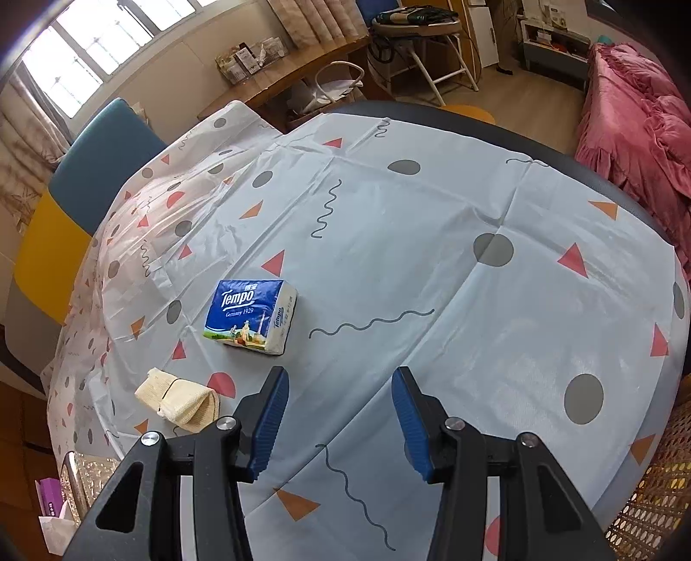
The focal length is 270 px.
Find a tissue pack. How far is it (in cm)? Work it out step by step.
Location: (251, 317)
Edge pixels: (242, 347), (258, 279)
Apparent size = sqrt((258 - 242)^2 + (347 - 279)^2) = 70 px
True size: about 5.3 cm
Depth = focal length * true size / apparent size = 270 * 5.3 / 70 = 20.4 cm
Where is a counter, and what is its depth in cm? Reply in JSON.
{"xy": [432, 242], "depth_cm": 18.5}
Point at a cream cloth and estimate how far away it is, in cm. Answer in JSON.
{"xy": [179, 399], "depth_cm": 18.8}
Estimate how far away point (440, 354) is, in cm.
15.3
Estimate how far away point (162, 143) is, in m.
0.59
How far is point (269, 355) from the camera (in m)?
0.20
